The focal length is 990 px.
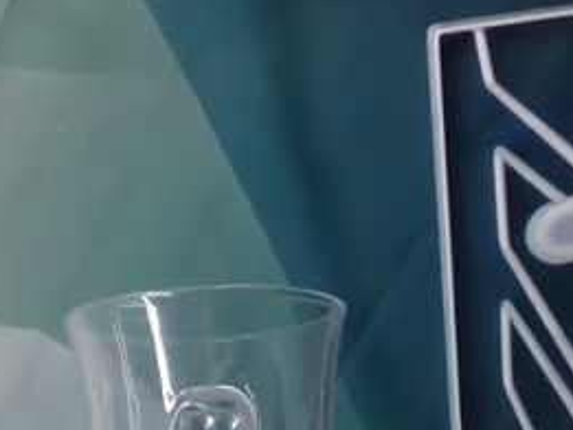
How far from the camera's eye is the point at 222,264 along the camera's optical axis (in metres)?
0.452

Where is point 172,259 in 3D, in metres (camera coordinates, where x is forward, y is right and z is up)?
(0.449, -0.052, -0.020)

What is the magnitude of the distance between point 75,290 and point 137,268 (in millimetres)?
30

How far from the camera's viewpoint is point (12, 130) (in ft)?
1.392

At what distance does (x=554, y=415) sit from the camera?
48.5 centimetres

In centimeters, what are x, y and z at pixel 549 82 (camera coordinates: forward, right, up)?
(43.3, 11.2, 5.6)

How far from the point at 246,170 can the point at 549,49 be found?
0.450 feet

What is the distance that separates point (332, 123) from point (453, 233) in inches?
2.97

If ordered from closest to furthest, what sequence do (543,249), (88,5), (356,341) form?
(543,249) → (88,5) → (356,341)

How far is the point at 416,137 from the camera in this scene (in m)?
0.438

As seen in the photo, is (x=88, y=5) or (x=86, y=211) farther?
(x=86, y=211)

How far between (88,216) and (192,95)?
0.071m

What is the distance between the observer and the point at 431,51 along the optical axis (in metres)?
0.423

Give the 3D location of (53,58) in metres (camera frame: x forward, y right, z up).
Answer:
(0.416, -0.097, 0.066)

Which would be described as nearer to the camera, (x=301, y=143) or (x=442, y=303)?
(x=301, y=143)

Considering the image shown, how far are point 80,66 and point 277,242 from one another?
4.57 inches

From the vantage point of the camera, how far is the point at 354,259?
0.455m

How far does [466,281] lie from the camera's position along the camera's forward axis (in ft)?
1.511

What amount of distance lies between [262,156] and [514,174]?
0.111m

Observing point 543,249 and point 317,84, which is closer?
point 543,249

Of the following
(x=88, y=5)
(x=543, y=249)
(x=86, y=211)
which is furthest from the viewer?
(x=86, y=211)

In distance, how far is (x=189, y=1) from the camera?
0.412 meters

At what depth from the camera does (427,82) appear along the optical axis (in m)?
0.430
